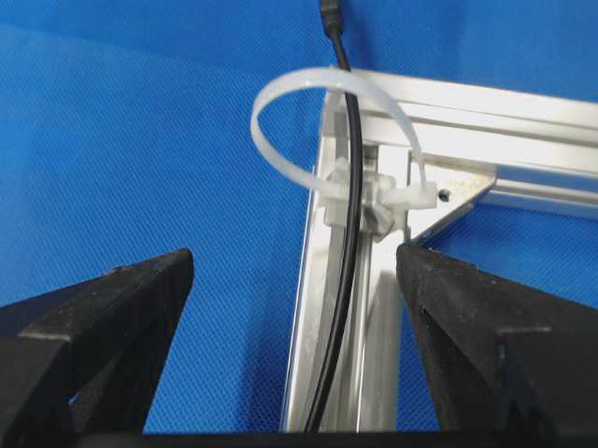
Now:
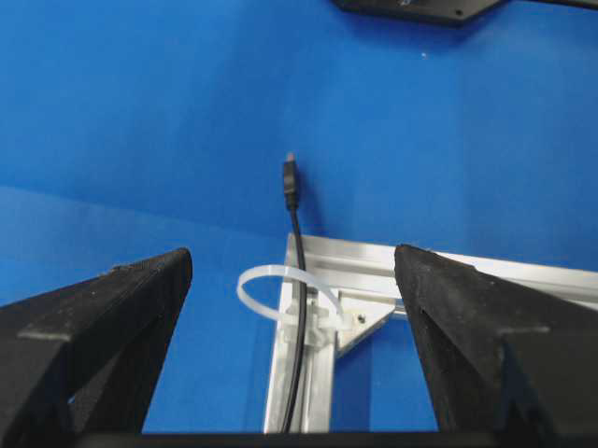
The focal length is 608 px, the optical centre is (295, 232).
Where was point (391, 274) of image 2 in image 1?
[490, 130]
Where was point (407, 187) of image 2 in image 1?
[496, 24]
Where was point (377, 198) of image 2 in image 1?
[452, 38]
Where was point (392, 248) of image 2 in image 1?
[489, 93]
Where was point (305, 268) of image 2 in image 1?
[356, 117]
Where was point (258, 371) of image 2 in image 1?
[282, 275]
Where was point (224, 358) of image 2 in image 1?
[232, 257]
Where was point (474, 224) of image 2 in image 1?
[593, 76]
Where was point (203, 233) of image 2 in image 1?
[201, 82]
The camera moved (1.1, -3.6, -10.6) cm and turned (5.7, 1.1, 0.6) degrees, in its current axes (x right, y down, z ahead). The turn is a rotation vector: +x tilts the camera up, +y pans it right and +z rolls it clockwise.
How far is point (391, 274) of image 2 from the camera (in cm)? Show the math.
In image 1: (490, 130)
Lens distortion: small
Corrected for the turn = (490, 130) rotated by (-5.7, -1.1, -0.6) degrees = (474, 190)
Shift in y = 190 - 274 = -84 px
Pixels from centre = 190 - 232 = -42 px
Depth = (focal length × move down - pixels from centre × move ahead) / shift = (608 × (-3.6) - (-42) × (-10.6)) / (-84) = (-2188.8 - 445.2) / (-84) = -2634 / (-84) = 31.4 cm
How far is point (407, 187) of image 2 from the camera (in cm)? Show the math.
In image 1: (496, 24)
Lens distortion: small
Corrected for the turn = (496, 24) rotated by (-5.7, -1.1, -0.6) degrees = (476, 89)
Shift in y = 89 - 187 = -98 px
Pixels from centre = 89 - 232 = -143 px
Depth = (focal length × move down - pixels from centre × move ahead) / shift = (608 × (-3.6) - (-143) × (-10.6)) / (-98) = (-2188.8 - 1515.8) / (-98) = -3704.6 / (-98) = 37.8 cm
